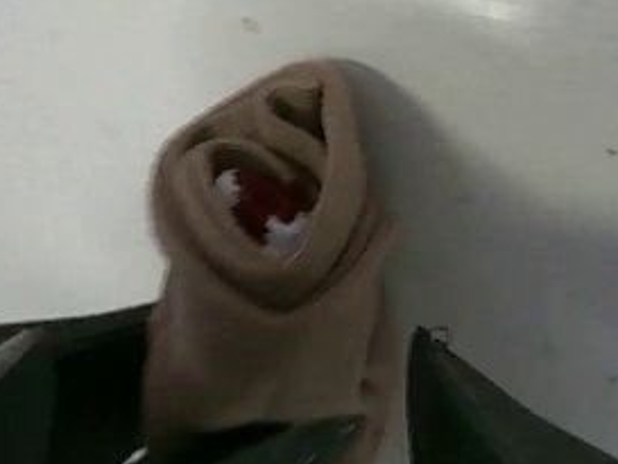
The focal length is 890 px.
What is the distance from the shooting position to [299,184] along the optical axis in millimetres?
167

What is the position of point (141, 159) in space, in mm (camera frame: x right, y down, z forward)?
(-47, -20, 246)

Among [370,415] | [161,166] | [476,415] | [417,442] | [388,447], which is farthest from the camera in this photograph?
[388,447]

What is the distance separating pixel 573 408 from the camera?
0.17 m

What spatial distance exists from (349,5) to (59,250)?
0.18 metres

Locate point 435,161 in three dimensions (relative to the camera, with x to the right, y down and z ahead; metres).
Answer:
(0.024, -0.013, 0.169)

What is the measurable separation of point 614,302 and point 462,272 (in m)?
0.03

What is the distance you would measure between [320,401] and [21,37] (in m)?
0.16

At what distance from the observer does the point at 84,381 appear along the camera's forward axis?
190mm

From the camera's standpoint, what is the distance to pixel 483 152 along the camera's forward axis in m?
0.16

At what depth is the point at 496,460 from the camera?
0.09 metres

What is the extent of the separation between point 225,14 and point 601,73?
3.49 inches

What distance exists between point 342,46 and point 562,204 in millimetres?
53

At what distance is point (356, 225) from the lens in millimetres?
160

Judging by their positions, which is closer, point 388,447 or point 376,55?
point 376,55

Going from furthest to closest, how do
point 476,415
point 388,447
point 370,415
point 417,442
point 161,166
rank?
point 388,447
point 370,415
point 161,166
point 417,442
point 476,415

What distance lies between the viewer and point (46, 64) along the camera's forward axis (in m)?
0.26

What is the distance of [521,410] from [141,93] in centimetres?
15.3

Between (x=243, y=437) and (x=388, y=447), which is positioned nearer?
(x=243, y=437)

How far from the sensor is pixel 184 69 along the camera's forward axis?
215 millimetres

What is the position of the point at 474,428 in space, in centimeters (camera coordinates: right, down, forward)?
(1.9, 2.3, 10.4)

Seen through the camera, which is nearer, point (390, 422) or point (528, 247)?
point (528, 247)

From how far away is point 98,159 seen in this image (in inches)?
10.39
